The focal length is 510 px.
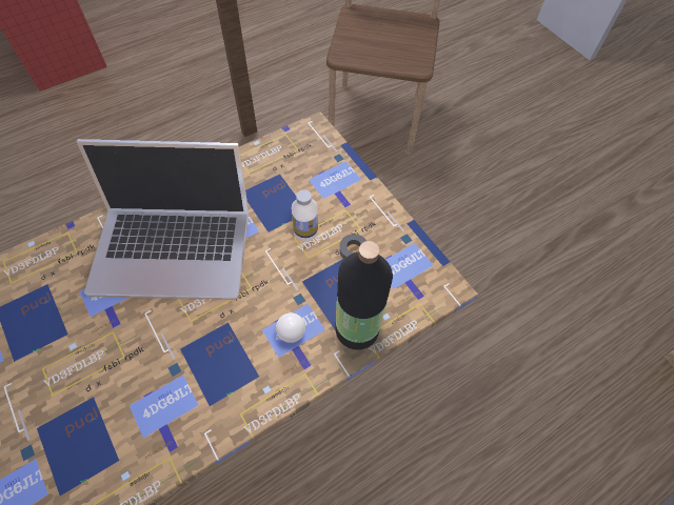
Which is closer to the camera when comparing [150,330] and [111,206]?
[150,330]

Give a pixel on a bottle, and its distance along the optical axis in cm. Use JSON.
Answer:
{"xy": [362, 296], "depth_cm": 79.1}

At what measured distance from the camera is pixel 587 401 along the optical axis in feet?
6.068

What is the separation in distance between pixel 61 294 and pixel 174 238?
24.9 cm

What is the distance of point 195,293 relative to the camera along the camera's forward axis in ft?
3.397

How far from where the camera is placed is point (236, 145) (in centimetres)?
99.2

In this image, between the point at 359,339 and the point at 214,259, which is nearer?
the point at 359,339

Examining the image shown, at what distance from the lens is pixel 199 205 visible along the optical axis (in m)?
1.117

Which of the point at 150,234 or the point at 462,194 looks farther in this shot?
the point at 462,194

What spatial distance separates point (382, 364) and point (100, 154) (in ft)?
4.135

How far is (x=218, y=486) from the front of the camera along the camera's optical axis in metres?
1.679

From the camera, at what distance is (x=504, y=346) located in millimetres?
1949

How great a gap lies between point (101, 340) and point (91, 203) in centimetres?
145.1

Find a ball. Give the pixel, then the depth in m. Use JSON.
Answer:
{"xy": [290, 327], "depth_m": 0.956}

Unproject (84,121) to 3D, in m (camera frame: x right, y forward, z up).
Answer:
(-1.237, 2.489, 0.643)

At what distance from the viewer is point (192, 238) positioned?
1100 mm

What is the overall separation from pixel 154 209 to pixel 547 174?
6.226ft

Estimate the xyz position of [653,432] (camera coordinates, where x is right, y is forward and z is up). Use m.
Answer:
(1.122, 1.798, -0.640)

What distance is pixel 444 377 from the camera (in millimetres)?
1883

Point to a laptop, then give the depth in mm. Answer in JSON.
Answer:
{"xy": [167, 219], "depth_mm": 1125}
